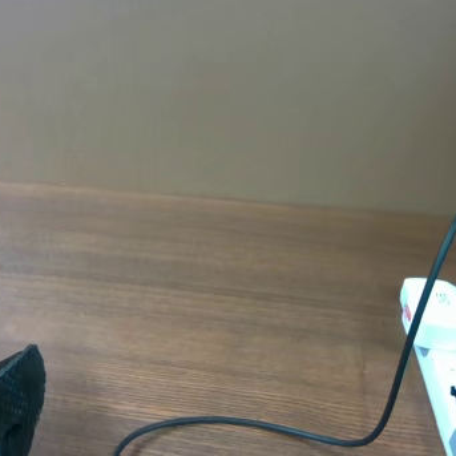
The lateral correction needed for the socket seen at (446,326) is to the right.
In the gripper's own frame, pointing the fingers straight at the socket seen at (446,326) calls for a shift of 5.8 in to the right and 5.7 in down.
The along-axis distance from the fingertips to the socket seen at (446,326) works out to 7.7 in.
